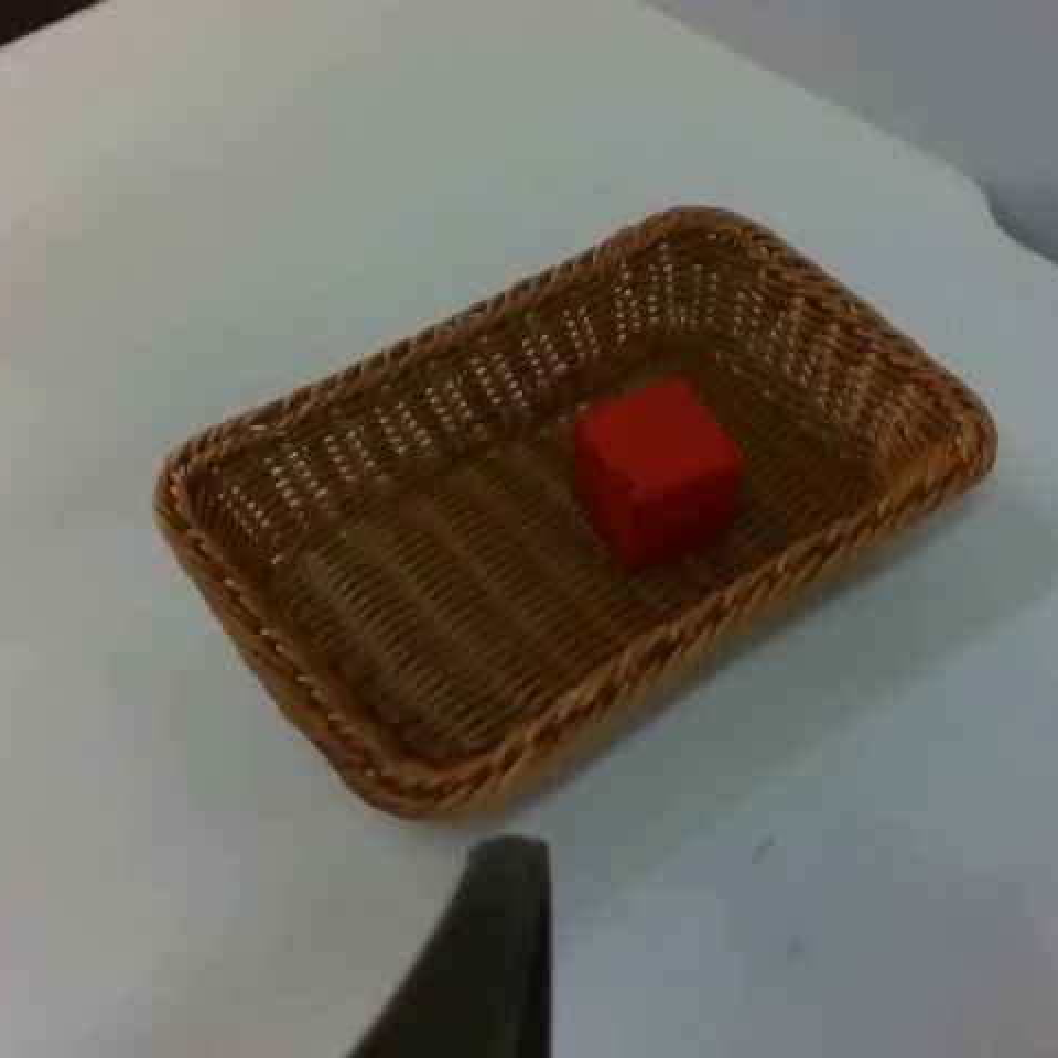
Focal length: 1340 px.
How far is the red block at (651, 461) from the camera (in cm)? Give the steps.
Physical size ≈ 6.7 cm
Endpoints: (622, 397), (692, 549)
Size in the image = √((692 - 622)² + (549 - 397)²) = 167 px
Depth = focal length × physical size / size in the image = 1340 × 6.7 / 167 = 53.8 cm
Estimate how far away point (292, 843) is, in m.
0.485
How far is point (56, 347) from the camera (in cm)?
64.3
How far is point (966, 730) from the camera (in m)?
0.513
